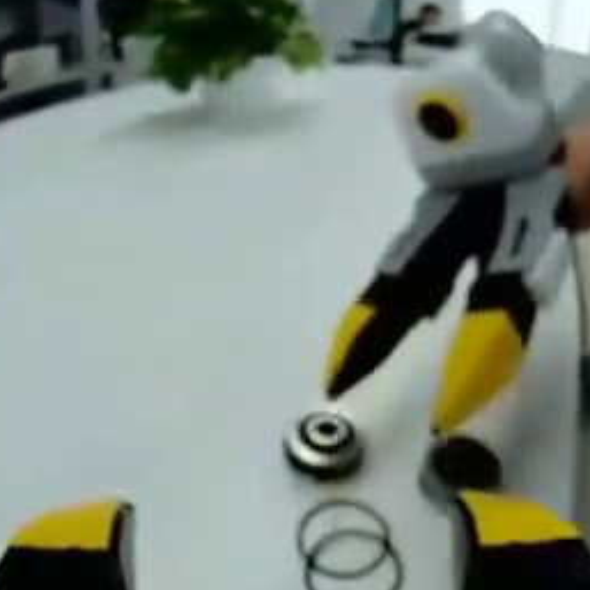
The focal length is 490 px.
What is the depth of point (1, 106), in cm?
224.9
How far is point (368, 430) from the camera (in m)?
0.270
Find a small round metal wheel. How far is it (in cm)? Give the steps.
Pixel: (322, 446)
Edge pixels: (285, 445), (363, 445)
Apparent size = 363 − 285 = 78 px
Real size ≈ 4.0 cm
Depth = focal length × real size / apparent size = 490 × 4.0 / 78 = 25.1 cm
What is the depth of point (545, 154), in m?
0.205
